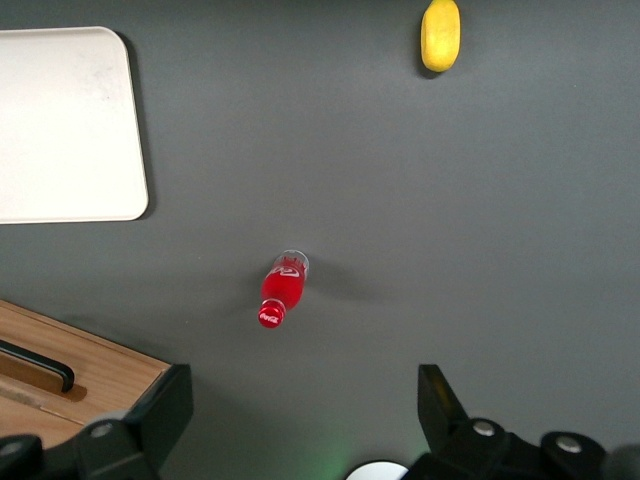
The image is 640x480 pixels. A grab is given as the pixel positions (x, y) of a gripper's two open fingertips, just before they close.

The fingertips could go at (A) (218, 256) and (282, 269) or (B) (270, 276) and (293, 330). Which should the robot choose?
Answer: B

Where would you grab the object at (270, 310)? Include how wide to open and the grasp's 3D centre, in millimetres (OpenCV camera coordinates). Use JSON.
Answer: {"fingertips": [[245, 293], [308, 306]], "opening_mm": 76, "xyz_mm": [-56, 70, 456]}

